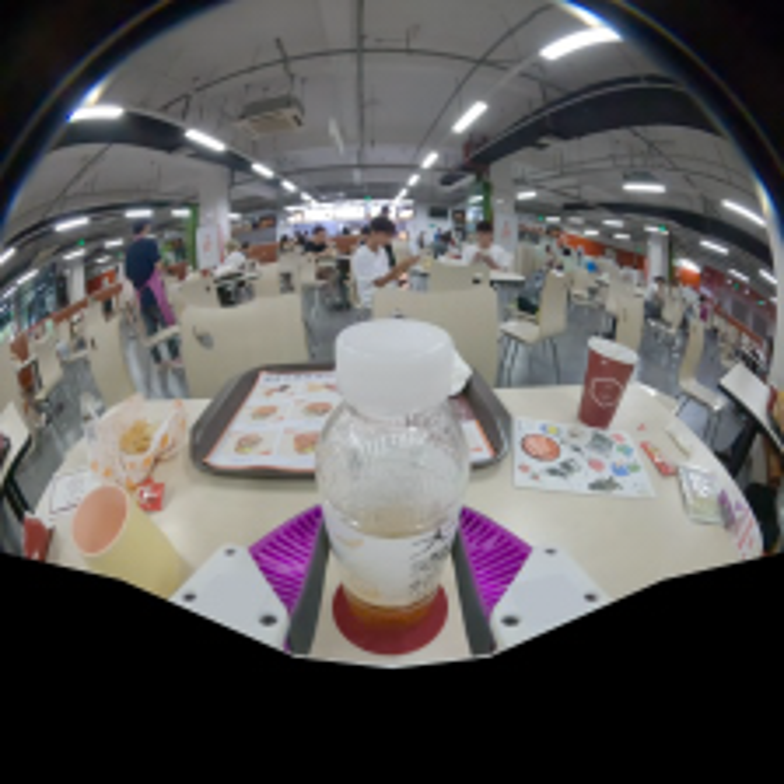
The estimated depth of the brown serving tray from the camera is 39.3 centimeters.
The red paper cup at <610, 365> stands 12.0 centimeters high.
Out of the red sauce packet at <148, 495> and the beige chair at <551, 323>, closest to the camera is the red sauce packet.
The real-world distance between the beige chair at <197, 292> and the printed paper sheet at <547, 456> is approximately 224.3 centimeters.
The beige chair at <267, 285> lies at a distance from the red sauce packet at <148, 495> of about 322.2 centimeters.
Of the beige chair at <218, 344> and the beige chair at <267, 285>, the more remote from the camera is the beige chair at <267, 285>.
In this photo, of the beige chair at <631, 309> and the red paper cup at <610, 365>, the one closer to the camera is the red paper cup.
